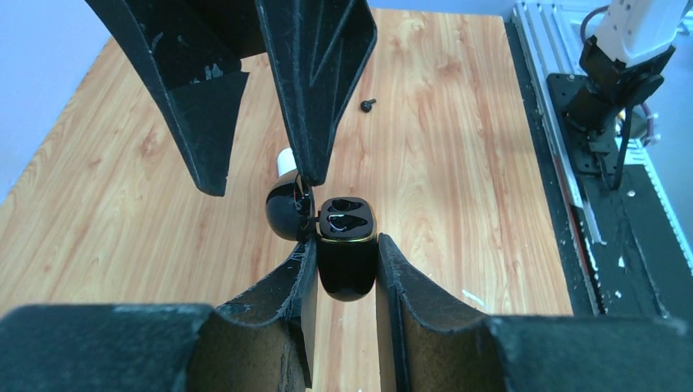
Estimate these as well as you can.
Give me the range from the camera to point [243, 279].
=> Looking through the camera, point [243, 279] is about 41 cm away.
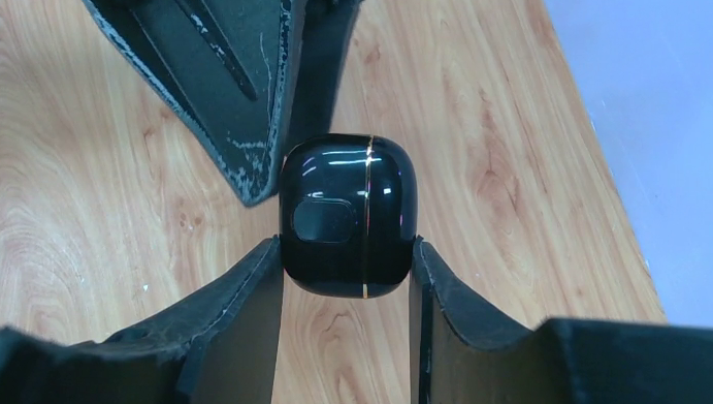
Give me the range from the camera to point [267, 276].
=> Looking through the camera, point [267, 276] is about 12 cm away.
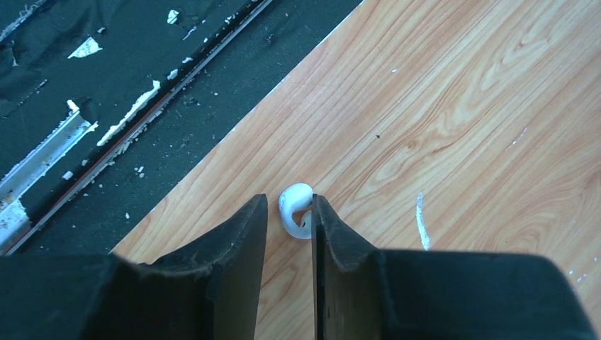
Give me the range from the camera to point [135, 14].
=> Looking through the camera, point [135, 14] is about 15 cm away.
